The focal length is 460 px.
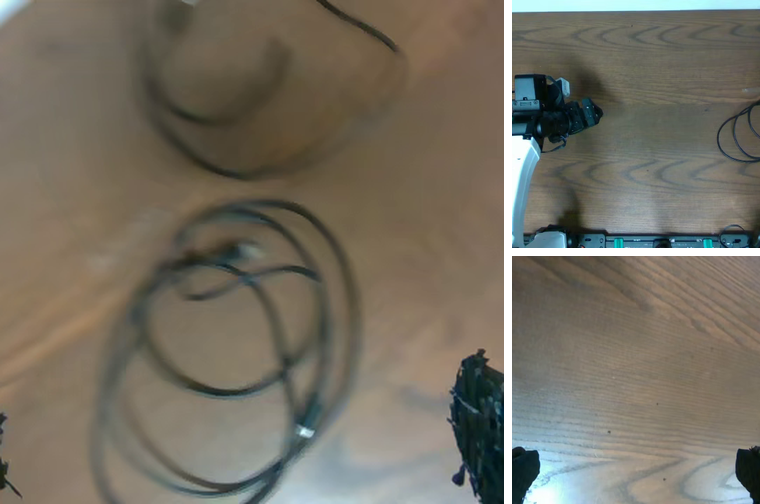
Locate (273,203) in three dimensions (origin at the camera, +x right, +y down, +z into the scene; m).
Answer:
(0.017, -0.040, 0.381)

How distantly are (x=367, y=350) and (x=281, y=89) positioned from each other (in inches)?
9.10

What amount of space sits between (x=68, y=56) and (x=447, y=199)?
1.240ft

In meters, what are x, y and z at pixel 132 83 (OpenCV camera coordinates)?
(-0.114, -0.161, 0.424)

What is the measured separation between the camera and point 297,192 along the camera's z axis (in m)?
0.381

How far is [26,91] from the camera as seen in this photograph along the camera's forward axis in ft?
1.438

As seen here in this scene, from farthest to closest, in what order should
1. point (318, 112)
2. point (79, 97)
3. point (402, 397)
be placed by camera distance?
point (79, 97), point (318, 112), point (402, 397)

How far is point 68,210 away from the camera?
1.330 ft

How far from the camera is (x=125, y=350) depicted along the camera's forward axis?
1.219 feet

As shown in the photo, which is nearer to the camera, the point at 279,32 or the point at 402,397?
the point at 402,397

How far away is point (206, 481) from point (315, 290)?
0.550ft

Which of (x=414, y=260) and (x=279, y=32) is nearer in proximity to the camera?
(x=414, y=260)

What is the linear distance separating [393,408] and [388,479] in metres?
0.049

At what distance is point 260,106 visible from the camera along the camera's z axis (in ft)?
1.318

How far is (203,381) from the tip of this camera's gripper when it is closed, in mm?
274

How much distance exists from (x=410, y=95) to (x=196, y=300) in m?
0.244

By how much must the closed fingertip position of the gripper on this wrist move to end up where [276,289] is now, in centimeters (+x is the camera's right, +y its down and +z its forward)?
(2.8, -0.5, 27.2)

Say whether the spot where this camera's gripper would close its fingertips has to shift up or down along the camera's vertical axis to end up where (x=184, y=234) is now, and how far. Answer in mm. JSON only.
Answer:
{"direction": "up", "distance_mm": 49}

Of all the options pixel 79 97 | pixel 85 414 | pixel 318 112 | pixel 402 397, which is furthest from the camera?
pixel 79 97

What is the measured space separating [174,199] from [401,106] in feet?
0.672

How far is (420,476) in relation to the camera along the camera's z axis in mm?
327

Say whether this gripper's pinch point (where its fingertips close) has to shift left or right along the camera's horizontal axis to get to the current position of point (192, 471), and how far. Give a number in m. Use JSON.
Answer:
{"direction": "left", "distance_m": 0.037}

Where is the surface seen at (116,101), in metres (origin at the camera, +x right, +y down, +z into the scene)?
(-0.129, -0.144, 0.422)

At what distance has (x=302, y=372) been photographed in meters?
0.351

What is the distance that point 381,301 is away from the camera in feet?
1.163

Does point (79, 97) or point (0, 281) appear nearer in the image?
point (0, 281)

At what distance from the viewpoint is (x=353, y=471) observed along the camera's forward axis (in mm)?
332
